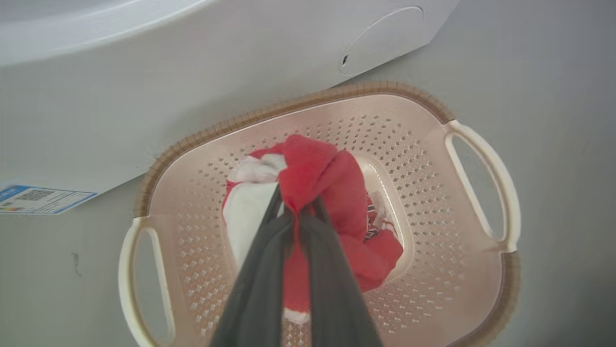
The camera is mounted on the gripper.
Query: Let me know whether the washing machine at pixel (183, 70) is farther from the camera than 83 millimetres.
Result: Yep
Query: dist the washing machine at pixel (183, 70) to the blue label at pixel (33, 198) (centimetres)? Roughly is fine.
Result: 28 centimetres
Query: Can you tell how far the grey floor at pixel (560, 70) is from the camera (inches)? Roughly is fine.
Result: 16 inches
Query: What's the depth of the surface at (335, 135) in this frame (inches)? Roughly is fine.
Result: 11 inches
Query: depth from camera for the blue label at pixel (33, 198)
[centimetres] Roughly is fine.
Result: 29 centimetres
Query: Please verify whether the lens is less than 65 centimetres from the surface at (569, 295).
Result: Yep
